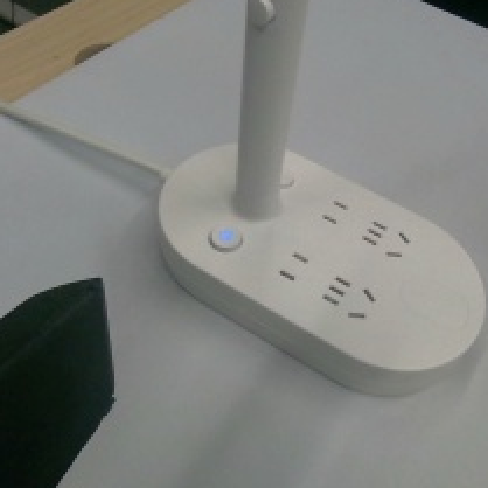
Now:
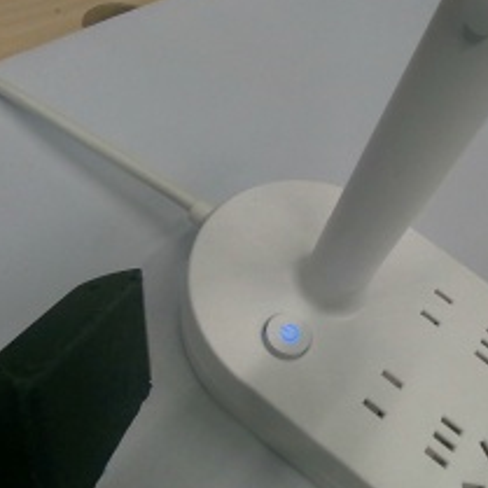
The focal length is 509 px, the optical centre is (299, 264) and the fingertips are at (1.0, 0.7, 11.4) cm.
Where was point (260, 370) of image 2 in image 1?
[208, 259]
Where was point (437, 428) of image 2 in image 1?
[332, 283]
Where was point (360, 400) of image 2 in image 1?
[278, 271]
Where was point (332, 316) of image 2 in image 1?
[257, 223]
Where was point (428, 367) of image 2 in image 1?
[327, 248]
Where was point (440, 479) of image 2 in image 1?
[332, 312]
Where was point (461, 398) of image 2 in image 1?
[350, 265]
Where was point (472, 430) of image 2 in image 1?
[358, 283]
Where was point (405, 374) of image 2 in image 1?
[309, 254]
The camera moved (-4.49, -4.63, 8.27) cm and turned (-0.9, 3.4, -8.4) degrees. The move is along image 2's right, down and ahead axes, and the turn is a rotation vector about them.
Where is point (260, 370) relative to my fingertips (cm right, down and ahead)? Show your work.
Match in image 1: (208, 259)
Lens distortion: small
Without the rotation = (208, 259) rotated by (0.9, -3.4, 8.4) degrees = (179, 235)
Disparity in y = 235 − 370 = -135 px
Pixels from centre = 235 − 264 = -29 px
Depth = (focal length × move down − pixels from centre × move ahead) ÷ disparity = (509 × (-4.63) − (-29) × 8.27) ÷ (-135) = (-2356.67 − (-239.83)) ÷ (-135) = -2116.84 ÷ (-135) = 15.7 cm
Right of the camera = (x − centre x) × depth ÷ focal length = (260 − 299) × 15.7 ÷ 509 = -1.2 cm
Down from the camera = (y − centre y) × depth ÷ focal length = (370 − 264) × 15.7 ÷ 509 = 3.3 cm
From the fingertips = (right, down, depth) − fingertips = (-1.2, 3.3, 15.7) − (1.0, 0.7, 11.4) = (-2.2, 2.6, 4.3) cm
If I closed now, would that point be between the fingertips? no
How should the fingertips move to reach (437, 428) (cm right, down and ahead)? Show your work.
Match in image 1: (332, 283)
Lens distortion: small
Without the rotation = (332, 283) rotated by (0.9, -3.4, 8.4) degrees = (299, 277)
Disparity in y = 277 − 428 = -151 px
Pixels from centre = 277 − 264 = 13 px
Depth = (focal length × move down − pixels from centre × move ahead) ÷ disparity = (509 × (-4.63) − 13 × 8.27) ÷ (-151) = (-2356.67 − 107.51) ÷ (-151) = -2464.18 ÷ (-151) = 16.3 cm
Right of the camera = (x − centre x) × depth ÷ focal length = (437 − 299) × 16.3 ÷ 509 = 4.4 cm
Down from the camera = (y − centre y) × depth ÷ focal length = (428 − 264) × 16.3 ÷ 509 = 5.3 cm
From the fingertips = (right, down, depth) − fingertips = (4.4, 5.3, 16.3) − (1.0, 0.7, 11.4) = (3.4, 4.6, 4.9) cm
If I closed now, would that point be between the fingertips? no
